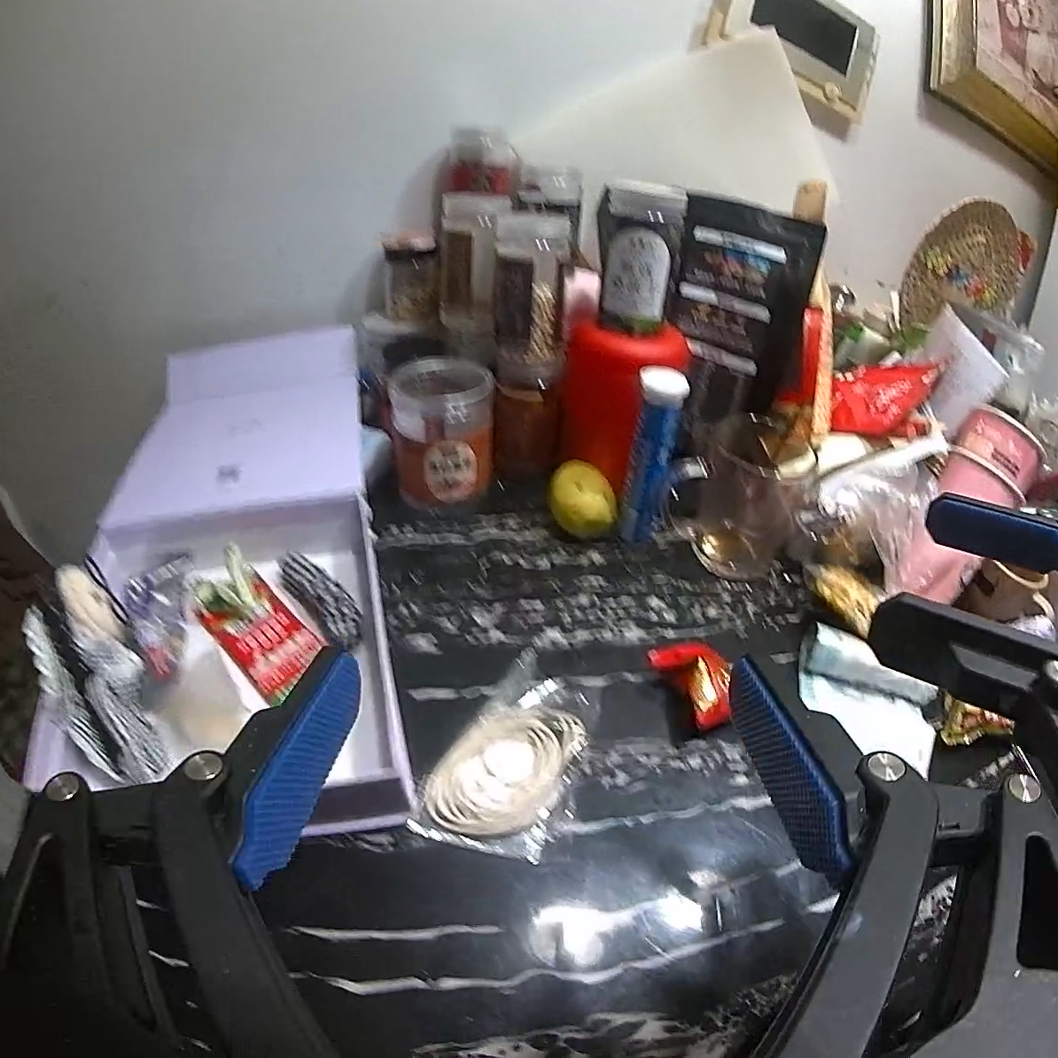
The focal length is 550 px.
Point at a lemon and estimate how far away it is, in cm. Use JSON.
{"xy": [582, 500], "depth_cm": 42.3}
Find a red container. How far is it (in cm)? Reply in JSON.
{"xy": [618, 385], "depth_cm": 41.3}
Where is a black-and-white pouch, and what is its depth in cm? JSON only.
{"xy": [320, 598], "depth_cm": 33.5}
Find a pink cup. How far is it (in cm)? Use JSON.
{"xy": [977, 470], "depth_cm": 32.5}
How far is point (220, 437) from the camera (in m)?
0.433
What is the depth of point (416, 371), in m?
0.441
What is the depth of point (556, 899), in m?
0.224
